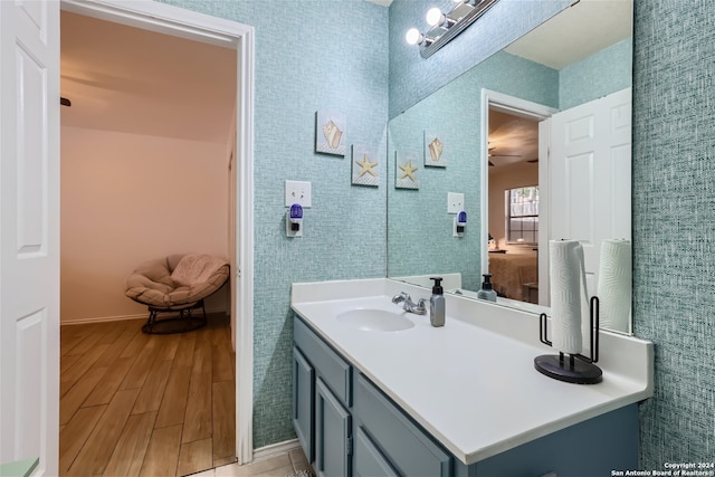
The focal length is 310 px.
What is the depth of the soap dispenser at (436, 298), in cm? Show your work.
Edge pixels: (437, 276), (437, 327)
True size ≈ 20.0 cm
Apparent size = 327 - 276 = 51 px
Distance from the camera = focal length × true size / apparent size = 310 × 20.0 / 51 = 121.6 cm
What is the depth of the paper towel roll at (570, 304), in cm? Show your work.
Edge pixels: (567, 240), (570, 354)
True size ≈ 29.1 cm
Apparent size = √((570 - 567)² + (354 - 240)²) = 114 px
Distance from the camera = focal length × true size / apparent size = 310 × 29.1 / 114 = 79.1 cm
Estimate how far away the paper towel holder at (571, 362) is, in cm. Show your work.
Edge pixels: (593, 296), (593, 384)
True size ≈ 22.4 cm
Apparent size = 384 - 296 = 88 px
Distance from the camera = focal length × true size / apparent size = 310 × 22.4 / 88 = 78.9 cm
